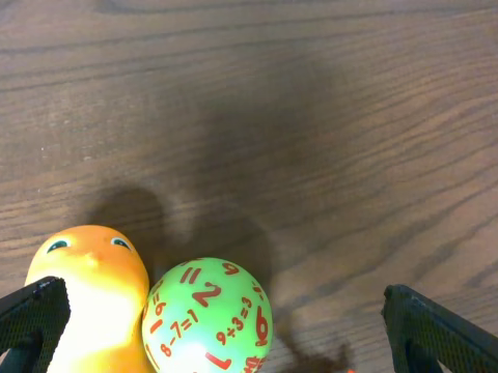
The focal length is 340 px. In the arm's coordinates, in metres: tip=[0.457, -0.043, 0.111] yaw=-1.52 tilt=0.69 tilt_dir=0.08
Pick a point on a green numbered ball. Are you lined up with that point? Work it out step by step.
Green numbered ball: pixel (206, 322)
Going straight down, the gripper lands at: (226, 296)
Offset right in the picture ≈ -0.008 m
Offset up in the picture ≈ -0.011 m
Picture right, in the arm's axes = (cos(yaw), sin(yaw)) = (cos(-1.52), sin(-1.52)) = (0.051, -0.999)
Picture up, in the arm's axes = (-sin(yaw), cos(yaw)) = (0.999, 0.051)
Move = offset right · picture right + offset up · picture up = -0.008 · (0.051, -0.999) + (-0.011) · (0.999, 0.051) = (-0.011, 0.007) m
New position = tip + move = (0.457, -0.043) + (-0.011, 0.007) = (0.446, -0.036) m
Distance to move = √((-0.011)² + 0.007²) = 0.013 m
Lined up (within 0.02 m)? 0.013 < 0.02, so yes
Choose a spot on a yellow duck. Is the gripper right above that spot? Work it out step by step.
Yellow duck: pixel (88, 255)
Going straight down, the gripper lands at: (226, 296)
Offset right in the picture ≈ -0.063 m
Offset up in the picture ≈ 0.017 m
Picture right, in the arm's axes = (cos(yaw), sin(yaw)) = (cos(-1.52), sin(-1.52)) = (0.051, -0.999)
Picture up, in the arm's axes = (-sin(yaw), cos(yaw)) = (0.999, 0.051)
Move = offset right · picture right + offset up · picture up = -0.063 · (0.051, -0.999) + 0.017 · (0.999, 0.051) = (0.014, 0.064) m
New position = tip + move = (0.457, -0.043) + (0.014, 0.064) = (0.471, 0.021) m
Distance to move = √(0.014² + 0.064²) = 0.066 m
Lined up (within 0.02 m)? 0.066 ≥ 0.02, so no
